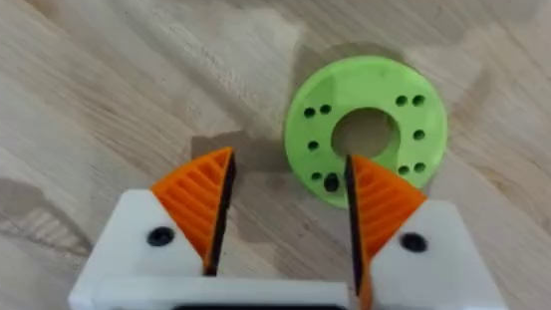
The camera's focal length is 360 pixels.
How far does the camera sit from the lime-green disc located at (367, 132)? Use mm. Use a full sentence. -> From the lens, the lime-green disc located at (367, 132) is about 215 millimeters away.
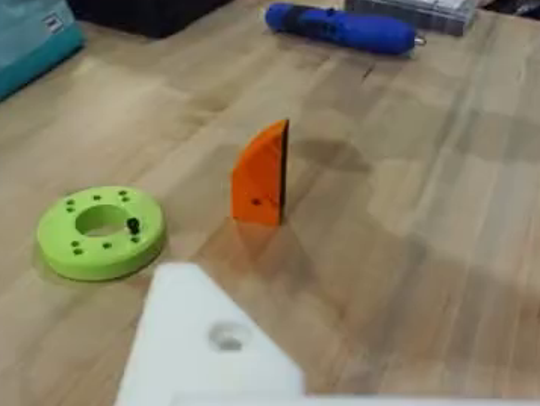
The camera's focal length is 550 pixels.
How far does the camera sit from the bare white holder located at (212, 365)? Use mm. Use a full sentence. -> From the lens, the bare white holder located at (212, 365) is about 140 millimeters away.
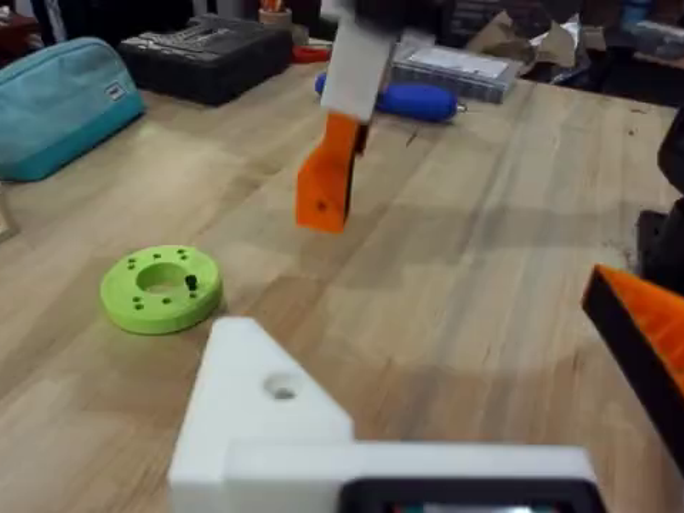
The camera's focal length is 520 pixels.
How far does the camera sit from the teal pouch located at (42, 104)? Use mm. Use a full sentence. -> From the lens, the teal pouch located at (42, 104) is about 547 millimeters away.
